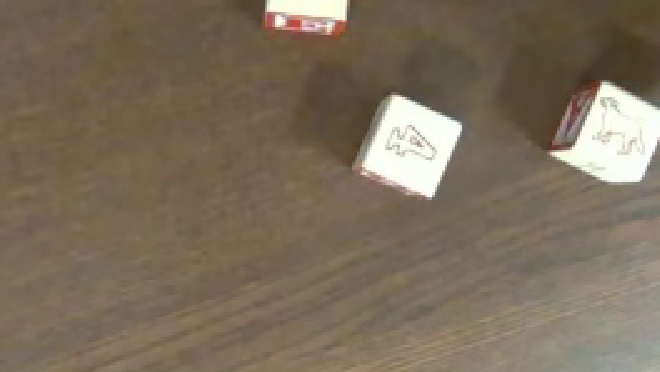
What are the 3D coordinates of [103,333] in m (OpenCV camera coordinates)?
(-0.089, 0.058, 0.321)

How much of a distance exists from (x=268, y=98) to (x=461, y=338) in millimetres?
126

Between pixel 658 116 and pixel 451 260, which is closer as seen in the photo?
pixel 658 116

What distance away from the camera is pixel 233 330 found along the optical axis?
32.5cm

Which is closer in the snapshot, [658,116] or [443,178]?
[658,116]

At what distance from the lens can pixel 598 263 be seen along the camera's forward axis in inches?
13.32

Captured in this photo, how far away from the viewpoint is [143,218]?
12.75 inches

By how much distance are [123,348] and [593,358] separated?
194mm

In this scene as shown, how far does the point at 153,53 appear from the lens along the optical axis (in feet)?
1.069

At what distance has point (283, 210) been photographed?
0.329 m

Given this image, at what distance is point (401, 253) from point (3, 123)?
164 mm

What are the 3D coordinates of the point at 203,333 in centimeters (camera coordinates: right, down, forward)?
(-5.0, 5.9, 32.5)

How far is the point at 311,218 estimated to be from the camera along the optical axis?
1.080 feet

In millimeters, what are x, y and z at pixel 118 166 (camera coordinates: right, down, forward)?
(-83, -8, 324)

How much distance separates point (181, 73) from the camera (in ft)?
1.071

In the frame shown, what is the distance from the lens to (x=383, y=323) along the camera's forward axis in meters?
0.330

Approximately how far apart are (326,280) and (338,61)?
89mm

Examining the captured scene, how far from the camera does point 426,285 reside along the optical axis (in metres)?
0.332

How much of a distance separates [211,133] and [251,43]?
0.040 meters

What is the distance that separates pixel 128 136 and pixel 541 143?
16.8 cm
